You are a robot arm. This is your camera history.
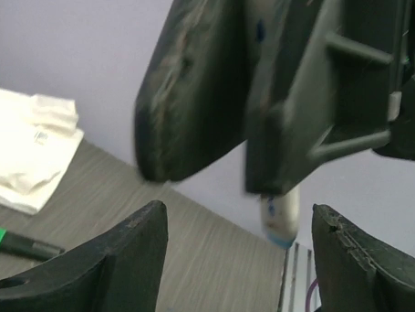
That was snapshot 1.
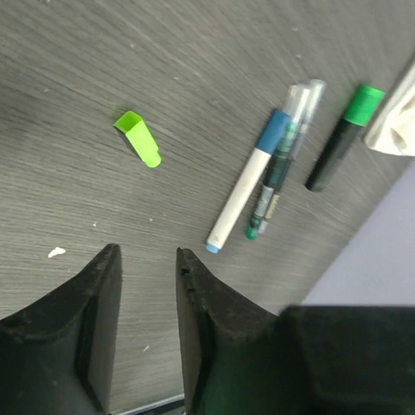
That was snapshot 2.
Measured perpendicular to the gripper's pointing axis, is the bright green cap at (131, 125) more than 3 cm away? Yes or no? no
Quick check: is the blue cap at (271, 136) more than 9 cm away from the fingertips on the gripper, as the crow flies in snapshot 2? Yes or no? yes
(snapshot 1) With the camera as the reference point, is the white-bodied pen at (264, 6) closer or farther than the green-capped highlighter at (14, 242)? closer
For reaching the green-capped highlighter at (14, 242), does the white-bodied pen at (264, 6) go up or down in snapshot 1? down
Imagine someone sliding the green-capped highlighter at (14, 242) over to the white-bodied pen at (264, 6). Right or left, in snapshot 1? right
